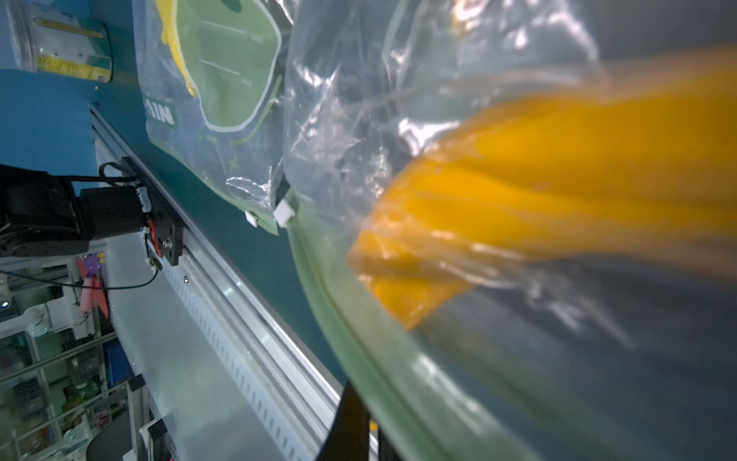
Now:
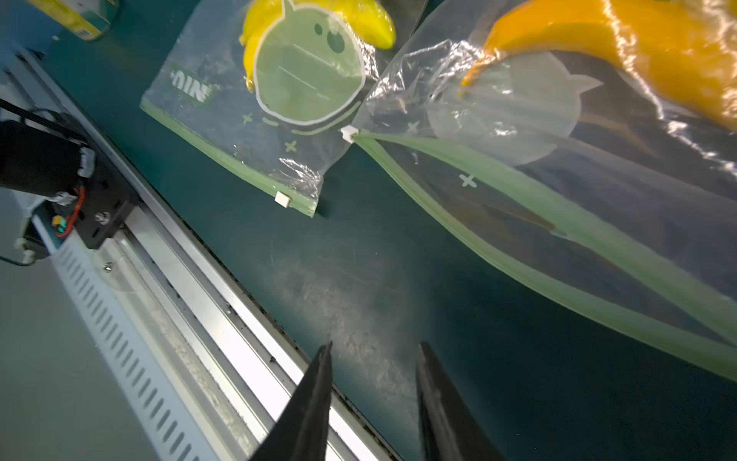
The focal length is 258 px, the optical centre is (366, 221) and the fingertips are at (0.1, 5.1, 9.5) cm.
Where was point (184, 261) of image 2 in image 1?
[222, 272]
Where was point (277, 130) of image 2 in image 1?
[219, 147]
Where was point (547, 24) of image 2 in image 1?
out of view
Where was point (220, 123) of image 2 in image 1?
[188, 145]
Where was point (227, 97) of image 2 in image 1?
[182, 113]
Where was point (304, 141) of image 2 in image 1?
[243, 152]
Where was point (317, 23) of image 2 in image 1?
out of view
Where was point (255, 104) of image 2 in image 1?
[200, 116]
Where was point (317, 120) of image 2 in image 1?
[249, 118]
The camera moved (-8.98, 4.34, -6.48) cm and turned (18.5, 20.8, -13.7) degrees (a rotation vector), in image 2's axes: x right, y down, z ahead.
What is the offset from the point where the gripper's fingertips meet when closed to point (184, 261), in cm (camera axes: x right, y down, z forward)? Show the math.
Match in image 1: (222, 272)
Lens distortion: small
Without the rotation = (222, 272) rotated by (-18.5, -20.8, 13.7) degrees = (-4, 336)
Parallax in x = -4 - 184 = -188 px
Pixels from centre = -4 - 366 = -370 px
Depth = (focal length * move right - pixels from centre * move ahead) / parallax = (258 * (-8.98) - (-370) * (-6.48)) / (-188) = (-2316.84 - 2397.6) / (-188) = -4714.44 / (-188) = 25.1 cm
Right of the camera ≈ -17.8 cm
Down from the camera ≈ 3.6 cm
Offset = (right, down, depth) - fingertips = (-17.8, 3.6, 25.1) - (0.1, 5.1, 9.5) = (-17.9, -1.5, 15.6) cm
Would the fingertips close on that exact spot? no
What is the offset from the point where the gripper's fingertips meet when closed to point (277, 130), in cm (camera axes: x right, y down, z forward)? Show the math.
Match in image 1: (219, 147)
Lens distortion: small
Without the rotation = (219, 147) rotated by (-18.5, -20.8, 13.7) degrees = (95, 170)
Parallax in x = 95 - 277 = -182 px
Pixels from centre = 95 - 366 = -271 px
Depth = (focal length * move right - pixels from centre * move ahead) / parallax = (258 * (-8.98) - (-271) * (-6.48)) / (-182) = (-2316.84 - 1756.08) / (-182) = -4072.92 / (-182) = 22.4 cm
Right of the camera ≈ -7.7 cm
Down from the camera ≈ -7.3 cm
Offset = (right, down, depth) - fingertips = (-7.7, -7.3, 22.4) - (0.1, 5.1, 9.5) = (-7.8, -12.4, 12.9) cm
Would the fingertips close on that exact spot? no
